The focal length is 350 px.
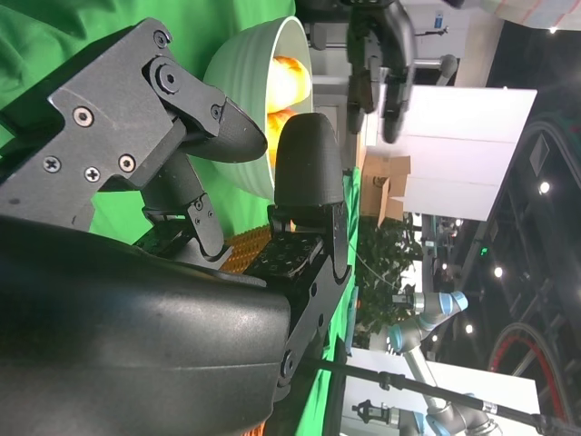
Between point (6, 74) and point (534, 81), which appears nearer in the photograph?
point (6, 74)

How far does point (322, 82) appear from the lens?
2.37 m

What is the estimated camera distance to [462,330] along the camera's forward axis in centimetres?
517.5

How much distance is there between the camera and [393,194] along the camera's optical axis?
8.639 ft

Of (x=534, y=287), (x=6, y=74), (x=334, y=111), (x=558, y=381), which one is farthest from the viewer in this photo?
(x=534, y=287)

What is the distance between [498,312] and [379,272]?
68.98 inches

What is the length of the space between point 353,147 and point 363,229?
249.2cm

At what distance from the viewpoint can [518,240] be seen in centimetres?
438.2

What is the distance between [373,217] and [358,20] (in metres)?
2.25

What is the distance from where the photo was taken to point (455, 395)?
0.83 m

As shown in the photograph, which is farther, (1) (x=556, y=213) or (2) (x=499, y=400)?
(1) (x=556, y=213)

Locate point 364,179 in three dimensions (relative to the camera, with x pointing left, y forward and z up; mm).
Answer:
(-478, 2477, 264)

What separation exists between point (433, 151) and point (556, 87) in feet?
8.30

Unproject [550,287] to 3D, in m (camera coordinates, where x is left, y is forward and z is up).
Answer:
(-2.682, 3.672, -0.744)

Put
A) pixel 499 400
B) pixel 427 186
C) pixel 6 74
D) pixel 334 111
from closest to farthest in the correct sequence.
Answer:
pixel 6 74 < pixel 499 400 < pixel 334 111 < pixel 427 186

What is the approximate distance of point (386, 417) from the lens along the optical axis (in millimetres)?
1344

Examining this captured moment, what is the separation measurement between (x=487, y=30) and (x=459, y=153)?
9.499 ft

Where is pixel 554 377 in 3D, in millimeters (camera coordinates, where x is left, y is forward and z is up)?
(-2593, 3503, -1615)

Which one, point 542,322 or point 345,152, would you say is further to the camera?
point 542,322

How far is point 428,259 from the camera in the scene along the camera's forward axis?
531.7 cm

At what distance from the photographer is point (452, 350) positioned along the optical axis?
16.626ft

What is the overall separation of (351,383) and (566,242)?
9.829ft

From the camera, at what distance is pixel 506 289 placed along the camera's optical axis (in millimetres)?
4566
